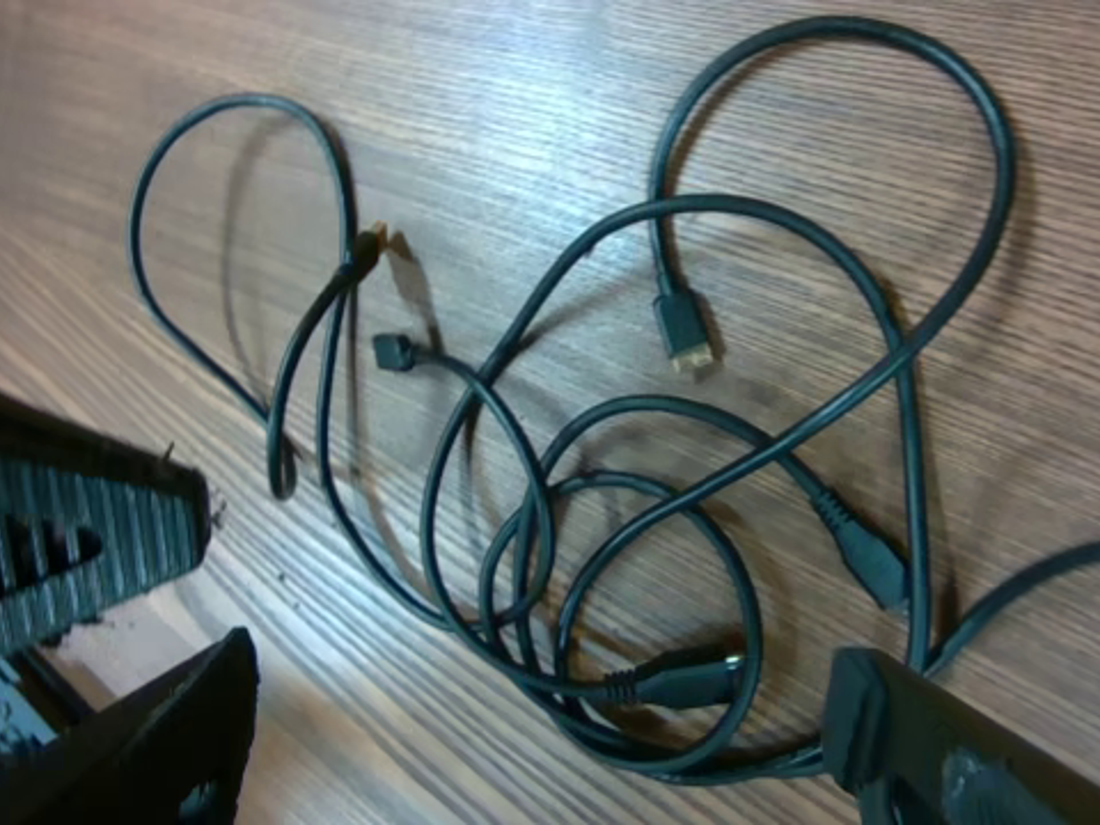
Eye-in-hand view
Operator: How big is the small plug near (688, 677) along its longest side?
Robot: 0.042 metres
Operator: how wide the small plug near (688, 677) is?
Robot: 0.018 metres
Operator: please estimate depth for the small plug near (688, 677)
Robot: 0.234 metres
